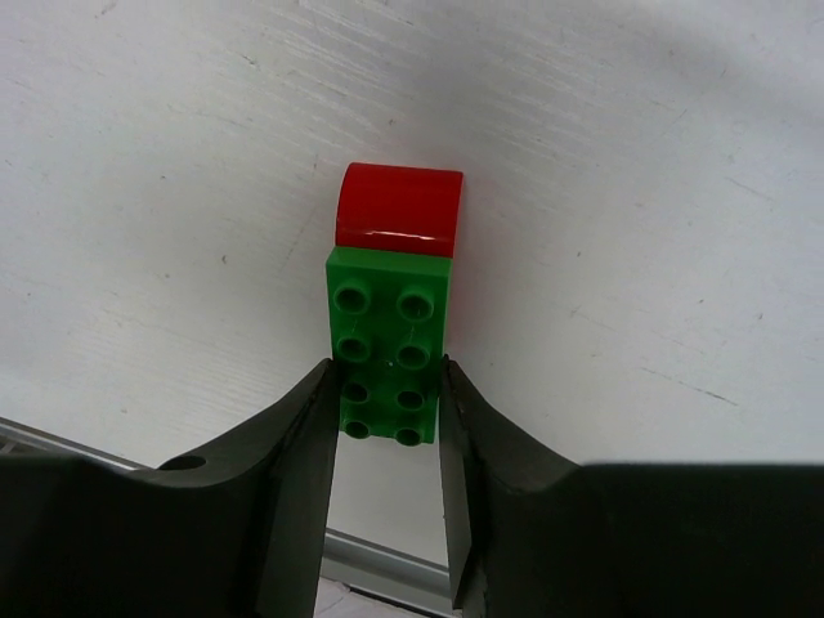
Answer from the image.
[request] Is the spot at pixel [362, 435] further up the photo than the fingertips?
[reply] No.
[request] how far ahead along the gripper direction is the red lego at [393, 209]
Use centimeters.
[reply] I'd say 1.7 centimeters.
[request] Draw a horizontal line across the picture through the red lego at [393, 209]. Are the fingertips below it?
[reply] Yes.
